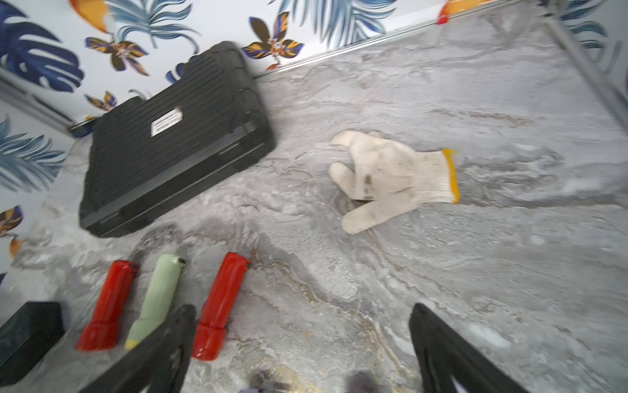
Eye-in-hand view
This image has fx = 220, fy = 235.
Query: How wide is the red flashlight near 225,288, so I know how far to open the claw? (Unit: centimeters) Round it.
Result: approximately 3 cm
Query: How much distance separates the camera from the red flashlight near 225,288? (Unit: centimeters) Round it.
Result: approximately 30 cm
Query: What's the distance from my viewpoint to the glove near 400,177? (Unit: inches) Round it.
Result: approximately 12 in
